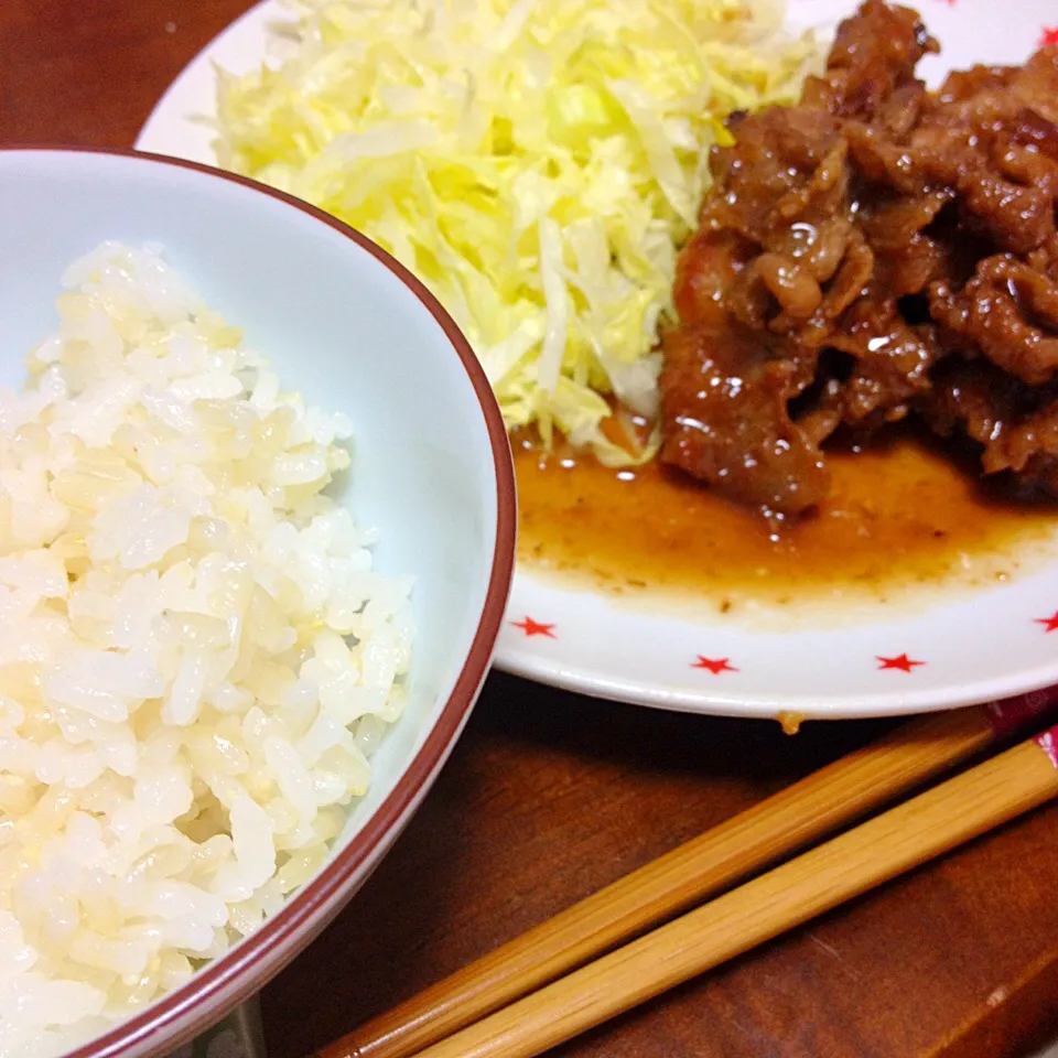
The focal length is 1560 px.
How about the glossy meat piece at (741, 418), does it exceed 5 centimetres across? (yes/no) No
